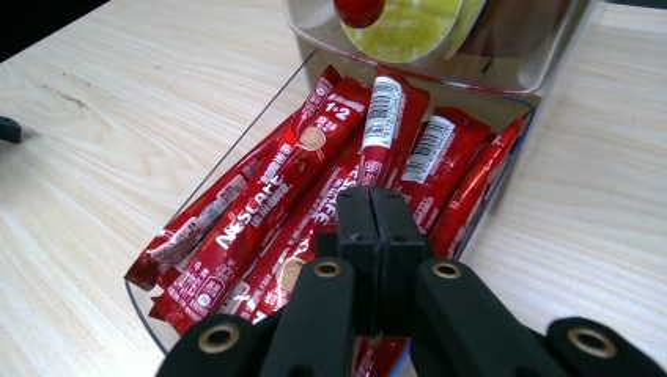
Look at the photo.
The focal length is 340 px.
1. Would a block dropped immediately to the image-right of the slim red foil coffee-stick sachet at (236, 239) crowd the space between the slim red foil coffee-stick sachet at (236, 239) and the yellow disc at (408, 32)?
yes
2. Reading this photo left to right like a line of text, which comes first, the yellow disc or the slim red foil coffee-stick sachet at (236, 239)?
the slim red foil coffee-stick sachet
